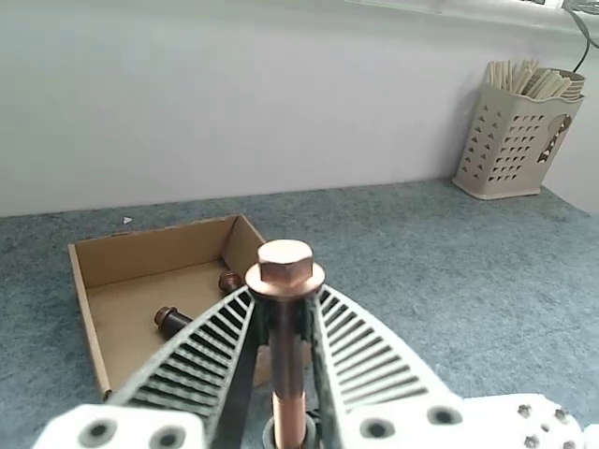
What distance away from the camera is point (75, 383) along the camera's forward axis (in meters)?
0.29

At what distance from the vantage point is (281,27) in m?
0.45

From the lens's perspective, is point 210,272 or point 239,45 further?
point 239,45

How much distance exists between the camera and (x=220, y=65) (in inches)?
17.43

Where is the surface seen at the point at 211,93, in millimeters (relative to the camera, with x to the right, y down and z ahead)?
(-94, -142, 454)

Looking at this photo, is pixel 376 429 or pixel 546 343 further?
pixel 546 343

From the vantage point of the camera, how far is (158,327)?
1.112 feet

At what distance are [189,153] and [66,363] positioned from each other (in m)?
0.26

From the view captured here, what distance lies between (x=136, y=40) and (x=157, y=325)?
10.37 inches

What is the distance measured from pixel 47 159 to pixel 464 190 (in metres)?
0.56

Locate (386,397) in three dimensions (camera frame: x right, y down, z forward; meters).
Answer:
(0.017, 0.034, 0.083)

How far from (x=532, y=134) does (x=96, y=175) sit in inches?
22.43

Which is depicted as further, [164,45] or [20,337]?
[164,45]

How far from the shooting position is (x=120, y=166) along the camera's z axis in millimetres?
457

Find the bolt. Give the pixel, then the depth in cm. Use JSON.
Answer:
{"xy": [284, 271], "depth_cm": 11.3}

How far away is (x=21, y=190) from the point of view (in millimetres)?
428

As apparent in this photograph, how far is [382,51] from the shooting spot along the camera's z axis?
1.688 feet

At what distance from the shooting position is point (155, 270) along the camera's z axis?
1.263 ft
